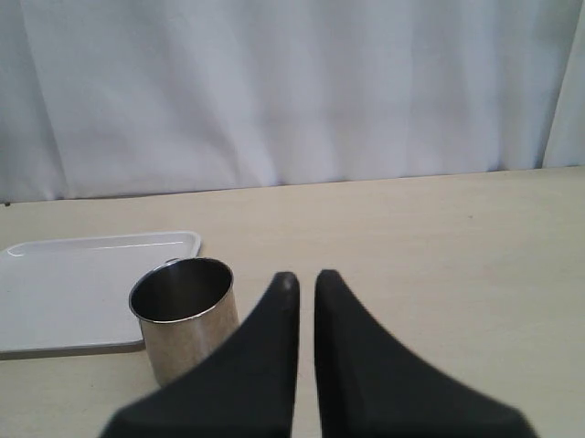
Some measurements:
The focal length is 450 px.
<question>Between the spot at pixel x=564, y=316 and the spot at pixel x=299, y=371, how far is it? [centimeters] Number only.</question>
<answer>24.2</answer>
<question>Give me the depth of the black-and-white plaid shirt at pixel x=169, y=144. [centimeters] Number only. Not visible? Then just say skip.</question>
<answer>skip</answer>
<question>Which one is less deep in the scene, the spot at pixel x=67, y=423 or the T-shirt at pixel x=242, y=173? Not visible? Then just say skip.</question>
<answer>skip</answer>
